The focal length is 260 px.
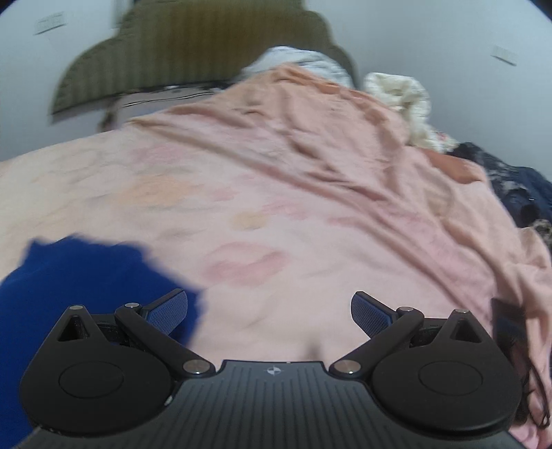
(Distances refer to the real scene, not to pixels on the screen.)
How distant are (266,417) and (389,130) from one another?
50.8 centimetres

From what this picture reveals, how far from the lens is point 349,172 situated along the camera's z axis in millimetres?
365

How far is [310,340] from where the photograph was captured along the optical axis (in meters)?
0.189

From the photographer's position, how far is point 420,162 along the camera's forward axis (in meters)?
0.383

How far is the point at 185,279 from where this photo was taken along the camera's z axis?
221 mm

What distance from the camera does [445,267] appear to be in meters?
0.246

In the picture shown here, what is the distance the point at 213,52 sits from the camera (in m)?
1.156

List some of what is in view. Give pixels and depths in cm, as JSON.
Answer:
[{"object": "garment", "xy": [86, 287], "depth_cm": 17.3}, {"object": "bunched orange-pink quilt", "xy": [345, 145], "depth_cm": 46.5}]

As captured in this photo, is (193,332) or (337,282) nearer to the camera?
(193,332)

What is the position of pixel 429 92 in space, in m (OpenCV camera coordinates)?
(1.097, -0.976, 1.364)

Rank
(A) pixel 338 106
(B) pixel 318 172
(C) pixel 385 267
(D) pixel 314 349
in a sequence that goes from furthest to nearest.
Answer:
(A) pixel 338 106, (B) pixel 318 172, (C) pixel 385 267, (D) pixel 314 349

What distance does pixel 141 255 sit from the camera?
21.2 cm

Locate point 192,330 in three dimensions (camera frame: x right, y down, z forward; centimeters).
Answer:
(-6.3, 7.8, 18.4)

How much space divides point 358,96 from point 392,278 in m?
0.471

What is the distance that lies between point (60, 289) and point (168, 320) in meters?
0.150

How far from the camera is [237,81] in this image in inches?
38.41

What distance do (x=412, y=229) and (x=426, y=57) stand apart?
1.812 m

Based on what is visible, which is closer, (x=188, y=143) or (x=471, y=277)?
(x=471, y=277)
